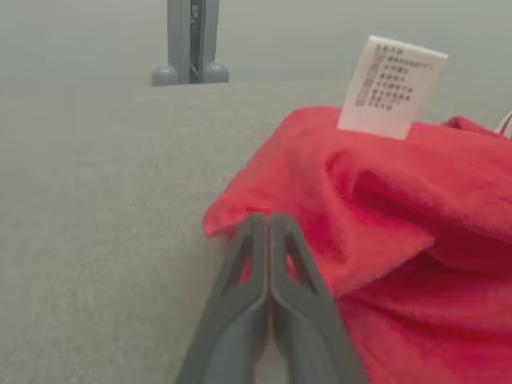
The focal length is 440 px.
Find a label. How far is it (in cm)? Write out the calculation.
Pixel: (401, 66)
Edge pixels: (379, 135), (406, 43)
Apparent size = √((406 − 379)² + (135 − 43)²) = 96 px
Actual size ≈ 3.2 cm
Distance from the camera = focal length × actual size / apparent size = 440 × 3.2 / 96 = 14.7 cm
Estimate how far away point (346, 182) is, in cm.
13.4
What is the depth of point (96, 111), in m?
0.321
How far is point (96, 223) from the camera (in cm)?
23.2
